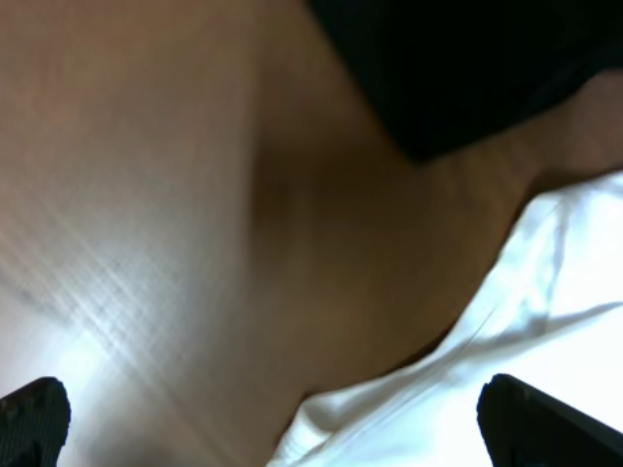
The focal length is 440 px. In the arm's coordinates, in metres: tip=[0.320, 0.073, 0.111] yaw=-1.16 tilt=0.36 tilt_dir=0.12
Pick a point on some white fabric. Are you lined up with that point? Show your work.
White fabric: at (584, 318)
Going straight down, the gripper lands at: (247, 285)
Gap right in the picture ≈ 0.172 m
Gap up in the picture ≈ -0.017 m
Picture right, in the arm's axes = (cos(yaw), sin(yaw)) = (cos(-1.16), sin(-1.16)) = (0.399, -0.917)
Picture up, in the arm's axes = (-sin(yaw), cos(yaw)) = (0.917, 0.399)
Move = gap right × picture right + gap up × picture up = 0.172 × (0.399, -0.917) + (-0.017) × (0.917, 0.399) = (0.053, -0.165) m
Target = tip + move = (0.320, 0.073) + (0.053, -0.165) = (0.373, -0.092) m
Length of the move = √(0.053² + (-0.165)²) = 0.173 m
Lined up (within 0.02 m)? 0.173 ≥ 0.02, so no
